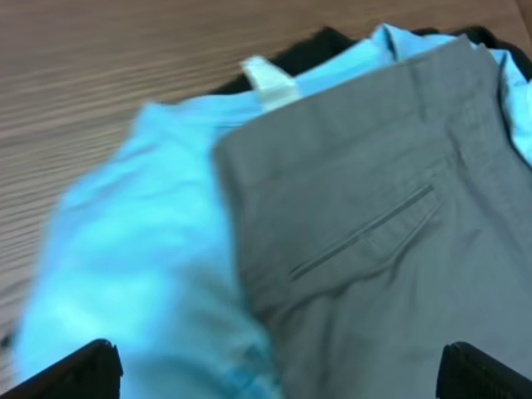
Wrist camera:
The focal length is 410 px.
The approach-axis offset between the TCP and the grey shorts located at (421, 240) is 18.3 cm.
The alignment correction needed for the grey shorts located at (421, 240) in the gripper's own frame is 9.9 cm right and 6.6 cm down.
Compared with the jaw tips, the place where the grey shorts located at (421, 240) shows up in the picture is higher.
